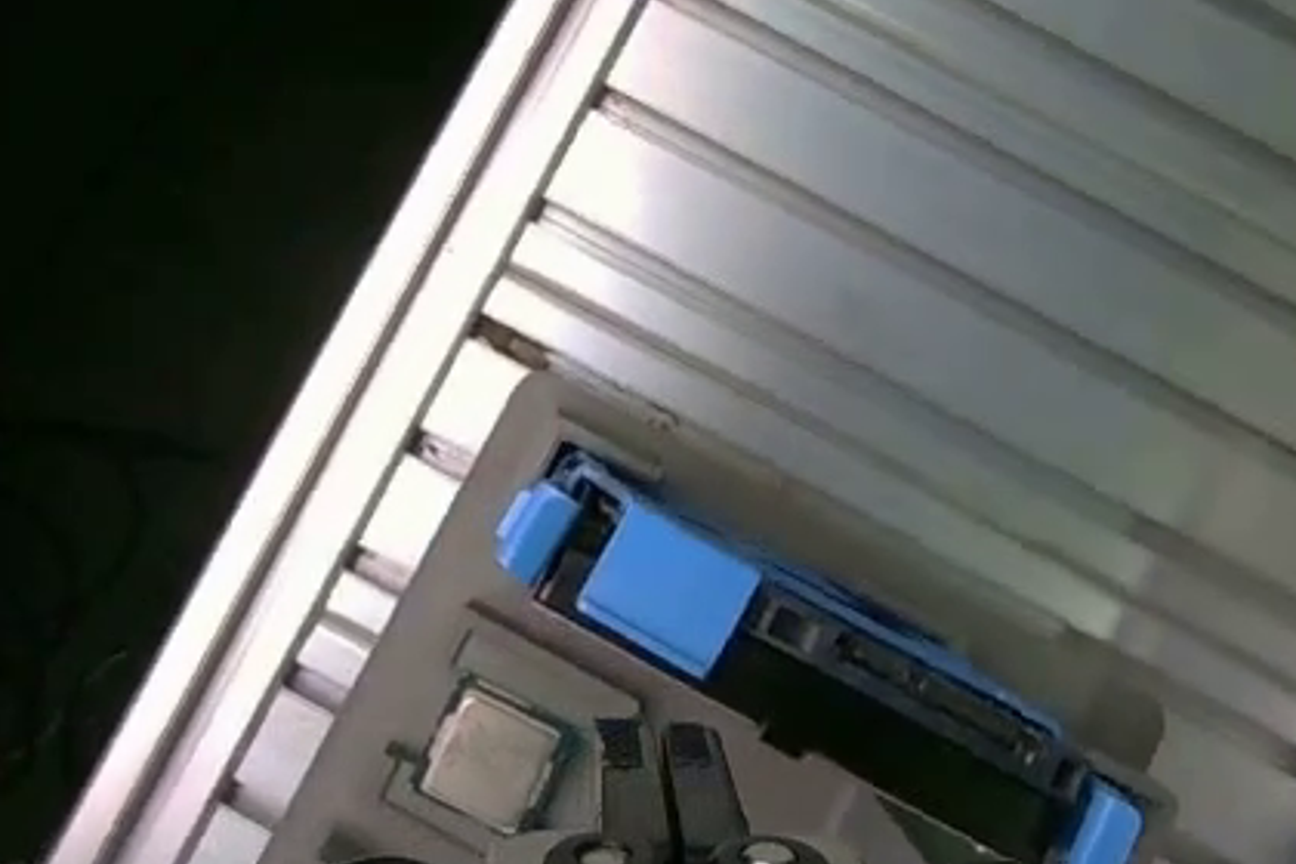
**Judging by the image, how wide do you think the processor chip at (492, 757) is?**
0.036 metres

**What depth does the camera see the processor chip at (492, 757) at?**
0.347 metres

